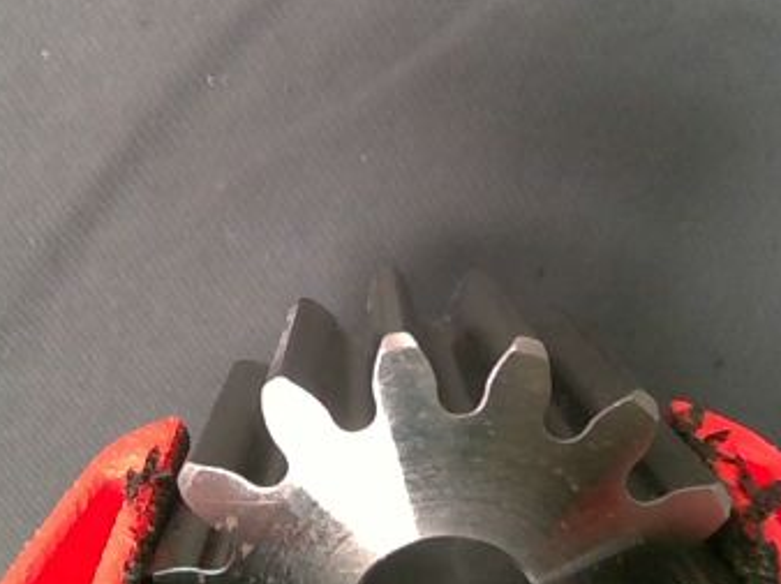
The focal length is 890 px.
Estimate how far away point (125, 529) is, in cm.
7.5
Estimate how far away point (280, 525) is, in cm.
7.2
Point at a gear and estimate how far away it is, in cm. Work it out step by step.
Pixel: (435, 562)
Edges: (172, 523), (722, 523)
Span in pixels = 722 - 172 = 550 px
Actual span ≈ 4.6 cm
Depth = focal length × actual span / span in pixels = 890 × 4.6 / 550 = 7.4 cm
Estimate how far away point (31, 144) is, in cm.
13.8
